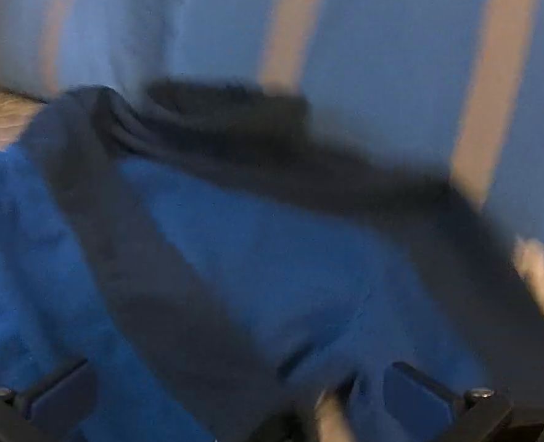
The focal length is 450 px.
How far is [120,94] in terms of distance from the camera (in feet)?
1.902

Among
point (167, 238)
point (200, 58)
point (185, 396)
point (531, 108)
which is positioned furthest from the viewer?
point (200, 58)

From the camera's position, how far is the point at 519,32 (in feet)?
1.114

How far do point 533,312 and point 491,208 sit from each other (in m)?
0.117

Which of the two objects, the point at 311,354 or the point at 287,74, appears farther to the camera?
the point at 287,74

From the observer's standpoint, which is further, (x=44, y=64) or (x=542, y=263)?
(x=44, y=64)

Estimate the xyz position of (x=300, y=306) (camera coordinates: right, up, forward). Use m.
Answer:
(0.024, -0.069, 0.369)

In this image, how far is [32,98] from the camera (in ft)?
2.323

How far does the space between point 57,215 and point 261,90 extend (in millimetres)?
240

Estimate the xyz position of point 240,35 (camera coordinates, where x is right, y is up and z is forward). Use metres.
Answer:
(-0.033, 0.212, 0.493)

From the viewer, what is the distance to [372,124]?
443mm

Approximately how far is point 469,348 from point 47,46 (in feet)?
2.264

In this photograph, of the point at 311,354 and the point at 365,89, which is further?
the point at 365,89

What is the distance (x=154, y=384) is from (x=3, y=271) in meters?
0.189

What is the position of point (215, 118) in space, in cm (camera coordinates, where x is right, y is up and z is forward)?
(-5.4, 10.1, 44.1)

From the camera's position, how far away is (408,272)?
37.3 centimetres

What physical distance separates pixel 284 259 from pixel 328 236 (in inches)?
1.80

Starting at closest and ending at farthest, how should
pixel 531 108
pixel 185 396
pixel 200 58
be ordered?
pixel 185 396, pixel 531 108, pixel 200 58

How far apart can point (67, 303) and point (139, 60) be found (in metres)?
0.358

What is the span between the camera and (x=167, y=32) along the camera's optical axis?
0.558m

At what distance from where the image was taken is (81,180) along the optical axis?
45.4 centimetres

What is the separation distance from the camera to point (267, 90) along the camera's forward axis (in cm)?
46.7

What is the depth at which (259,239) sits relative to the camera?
0.433m
